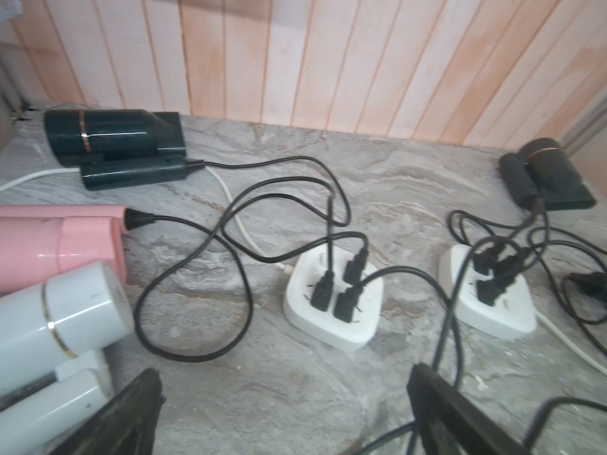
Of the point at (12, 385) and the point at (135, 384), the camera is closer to the point at (135, 384).
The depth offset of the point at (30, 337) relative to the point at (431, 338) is -13.7 cm.
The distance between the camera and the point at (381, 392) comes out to 24.5 cm.
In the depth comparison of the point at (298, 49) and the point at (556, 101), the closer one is the point at (298, 49).
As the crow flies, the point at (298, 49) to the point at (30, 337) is 48.7 cm.
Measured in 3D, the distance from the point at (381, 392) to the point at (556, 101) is 73.1 cm.
